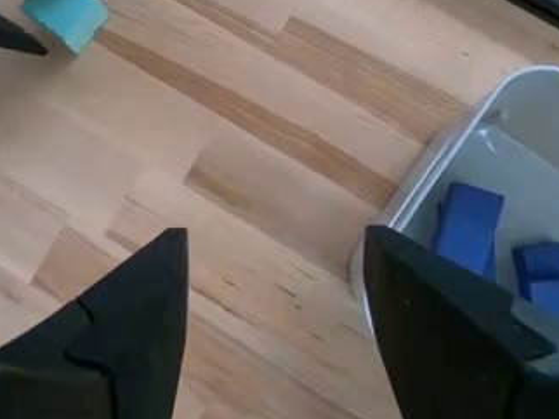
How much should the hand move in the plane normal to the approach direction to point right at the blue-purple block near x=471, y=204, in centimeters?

It's 11 centimeters to the right and 7 centimeters down in the gripper's frame.

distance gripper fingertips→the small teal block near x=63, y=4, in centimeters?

About 23 centimeters straight-line.

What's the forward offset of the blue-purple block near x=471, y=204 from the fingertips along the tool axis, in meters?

The blue-purple block near x=471, y=204: 0.16 meters.

